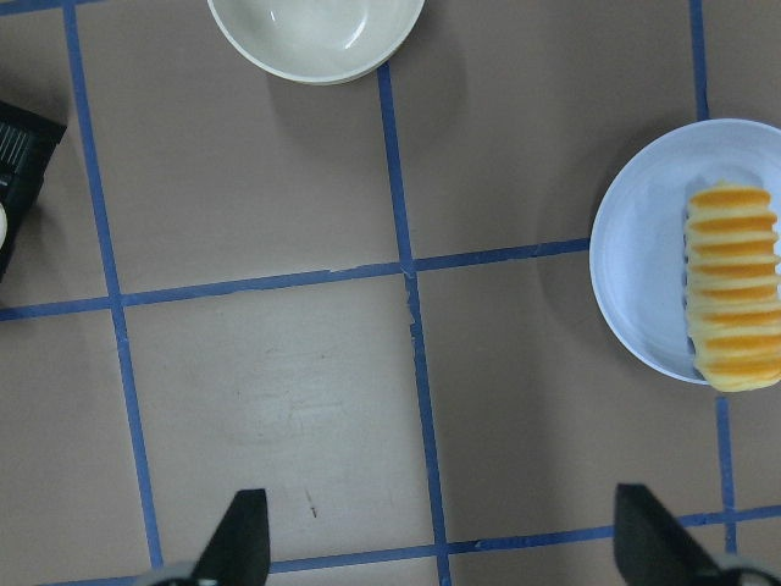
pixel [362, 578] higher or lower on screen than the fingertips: lower
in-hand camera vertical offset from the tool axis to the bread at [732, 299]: 27 mm up
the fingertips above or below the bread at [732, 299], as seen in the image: below
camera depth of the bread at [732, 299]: 401 mm
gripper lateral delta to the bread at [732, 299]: 226 mm right
